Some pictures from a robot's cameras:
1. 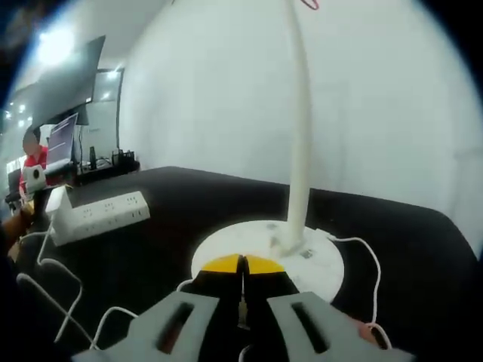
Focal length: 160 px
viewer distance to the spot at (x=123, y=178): 562 millimetres
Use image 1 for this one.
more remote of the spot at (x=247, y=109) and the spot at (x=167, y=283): the spot at (x=247, y=109)
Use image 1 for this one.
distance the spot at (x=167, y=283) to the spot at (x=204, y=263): 42 millimetres
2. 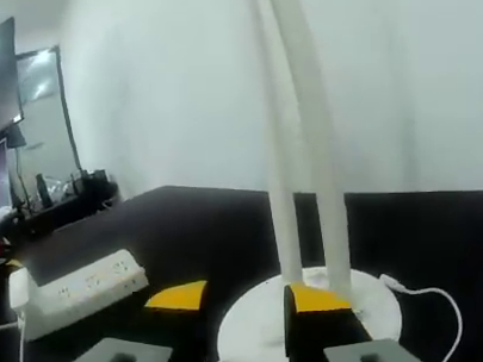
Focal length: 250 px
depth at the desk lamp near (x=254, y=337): 168 millimetres
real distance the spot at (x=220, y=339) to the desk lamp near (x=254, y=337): 27 millimetres
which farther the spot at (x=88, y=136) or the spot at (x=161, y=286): the spot at (x=88, y=136)
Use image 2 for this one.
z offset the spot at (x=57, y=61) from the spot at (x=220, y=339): 1809 millimetres
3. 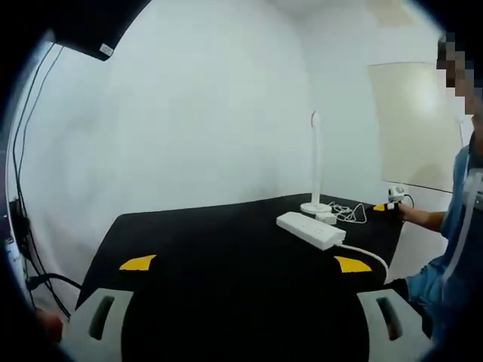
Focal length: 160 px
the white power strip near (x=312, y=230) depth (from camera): 377 millimetres
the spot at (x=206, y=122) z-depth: 663 millimetres
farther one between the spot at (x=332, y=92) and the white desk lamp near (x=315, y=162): the spot at (x=332, y=92)
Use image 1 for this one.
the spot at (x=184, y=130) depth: 711 millimetres
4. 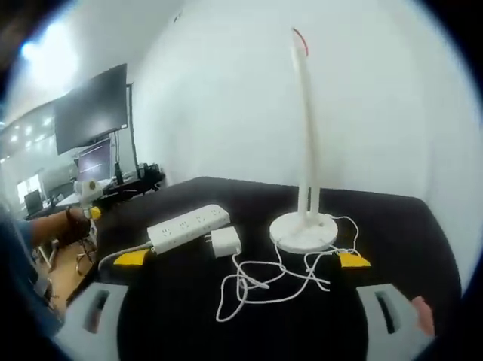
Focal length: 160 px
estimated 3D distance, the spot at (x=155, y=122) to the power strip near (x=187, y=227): 1458 millimetres
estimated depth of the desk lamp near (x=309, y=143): 262 millimetres
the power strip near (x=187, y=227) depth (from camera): 341 millimetres
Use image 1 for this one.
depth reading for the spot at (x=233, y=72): 471 millimetres
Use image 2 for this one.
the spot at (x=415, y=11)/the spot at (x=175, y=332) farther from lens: the spot at (x=415, y=11)
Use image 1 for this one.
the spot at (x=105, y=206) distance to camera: 194 millimetres
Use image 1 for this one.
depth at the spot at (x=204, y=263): 134 millimetres
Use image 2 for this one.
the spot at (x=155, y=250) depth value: 394 millimetres
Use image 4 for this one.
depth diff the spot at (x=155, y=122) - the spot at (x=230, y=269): 1127 millimetres
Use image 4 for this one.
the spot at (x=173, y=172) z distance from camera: 1330 millimetres
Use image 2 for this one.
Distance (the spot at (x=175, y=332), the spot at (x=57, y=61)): 3064 millimetres
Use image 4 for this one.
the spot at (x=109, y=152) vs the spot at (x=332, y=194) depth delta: 128 millimetres
